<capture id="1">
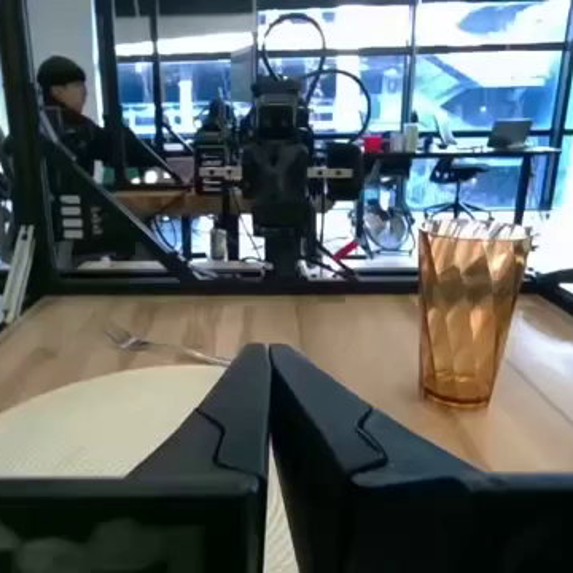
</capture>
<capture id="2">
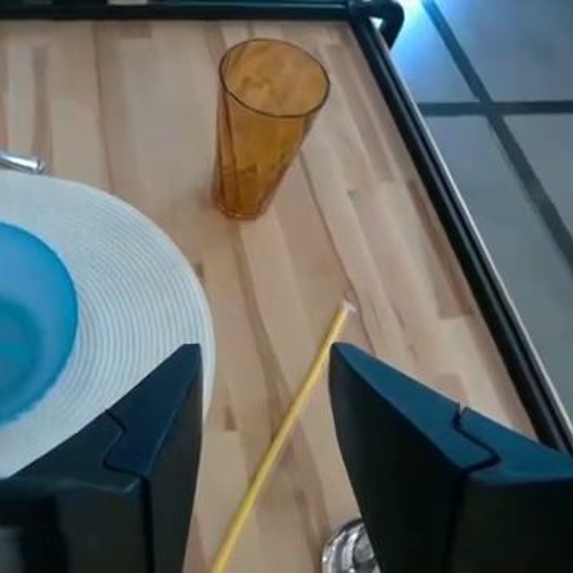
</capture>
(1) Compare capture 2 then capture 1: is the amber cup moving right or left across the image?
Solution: right
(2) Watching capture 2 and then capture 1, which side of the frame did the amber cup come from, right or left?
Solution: left
